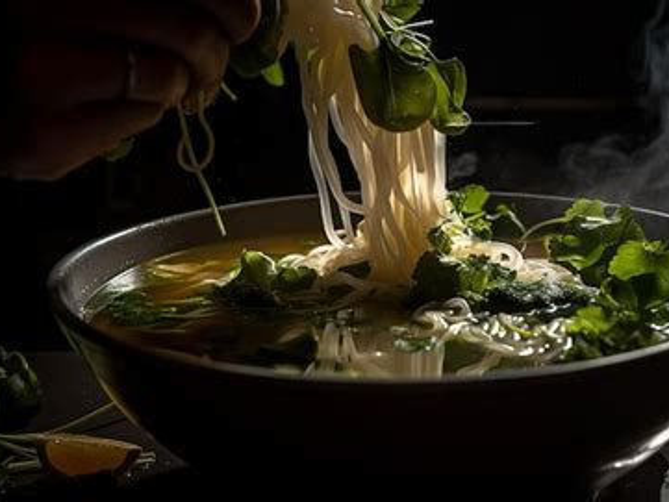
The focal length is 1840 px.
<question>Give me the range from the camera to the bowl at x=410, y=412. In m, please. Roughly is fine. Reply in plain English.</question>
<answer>The bowl at x=410, y=412 has a depth from the camera of 0.49 meters.</answer>
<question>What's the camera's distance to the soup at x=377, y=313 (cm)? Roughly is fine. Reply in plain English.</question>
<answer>The soup at x=377, y=313 has a depth from the camera of 62 centimeters.</answer>
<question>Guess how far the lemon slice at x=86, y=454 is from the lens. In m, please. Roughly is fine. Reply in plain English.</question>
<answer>From the lens, the lemon slice at x=86, y=454 is about 0.60 meters away.</answer>
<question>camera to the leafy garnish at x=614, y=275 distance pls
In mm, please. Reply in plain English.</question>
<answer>The leafy garnish at x=614, y=275 appears at a camera distance of 606 millimeters.</answer>
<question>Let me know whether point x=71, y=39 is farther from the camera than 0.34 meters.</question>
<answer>yes</answer>
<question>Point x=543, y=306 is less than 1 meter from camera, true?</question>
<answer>yes</answer>
